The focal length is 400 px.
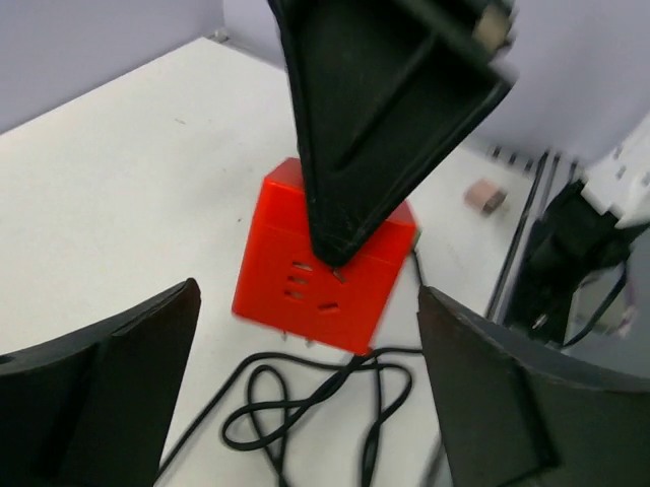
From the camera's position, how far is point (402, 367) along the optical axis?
415 mm

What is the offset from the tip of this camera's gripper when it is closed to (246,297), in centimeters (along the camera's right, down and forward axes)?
(-2.4, 0.2, 0.4)

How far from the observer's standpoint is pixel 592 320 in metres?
0.451

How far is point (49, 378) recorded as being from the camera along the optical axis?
68mm

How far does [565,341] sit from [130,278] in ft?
1.636

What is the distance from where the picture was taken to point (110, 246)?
473mm

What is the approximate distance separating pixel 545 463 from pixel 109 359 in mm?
88

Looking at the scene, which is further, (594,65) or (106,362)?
(594,65)

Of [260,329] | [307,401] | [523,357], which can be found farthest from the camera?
[260,329]

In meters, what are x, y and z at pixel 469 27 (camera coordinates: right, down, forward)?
(0.041, -0.062, 0.111)

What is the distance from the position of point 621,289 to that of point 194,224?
523mm

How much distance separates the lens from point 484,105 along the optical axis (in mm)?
106

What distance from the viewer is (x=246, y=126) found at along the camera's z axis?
643mm

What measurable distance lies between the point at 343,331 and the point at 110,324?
8.5 centimetres

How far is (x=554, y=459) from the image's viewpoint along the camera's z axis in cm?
6.5

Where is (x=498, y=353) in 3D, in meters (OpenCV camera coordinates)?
(0.037, 0.023, 0.084)

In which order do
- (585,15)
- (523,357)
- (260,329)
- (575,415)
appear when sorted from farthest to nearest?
(585,15) → (260,329) → (523,357) → (575,415)

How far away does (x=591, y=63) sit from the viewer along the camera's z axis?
57.5 cm

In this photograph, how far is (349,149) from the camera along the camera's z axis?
0.405 ft

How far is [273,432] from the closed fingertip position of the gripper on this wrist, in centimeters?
24.8

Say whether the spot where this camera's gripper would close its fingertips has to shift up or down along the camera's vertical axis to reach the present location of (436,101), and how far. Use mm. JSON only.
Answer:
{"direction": "up", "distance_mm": 59}

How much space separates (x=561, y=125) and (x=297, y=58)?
2.251 feet

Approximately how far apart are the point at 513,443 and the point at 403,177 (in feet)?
0.254

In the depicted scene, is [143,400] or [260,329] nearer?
[143,400]

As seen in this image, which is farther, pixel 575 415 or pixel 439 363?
pixel 439 363

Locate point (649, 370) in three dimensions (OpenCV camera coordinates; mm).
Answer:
(371, 142, 448)

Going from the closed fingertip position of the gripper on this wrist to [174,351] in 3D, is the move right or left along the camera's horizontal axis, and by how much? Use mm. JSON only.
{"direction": "left", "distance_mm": 41}
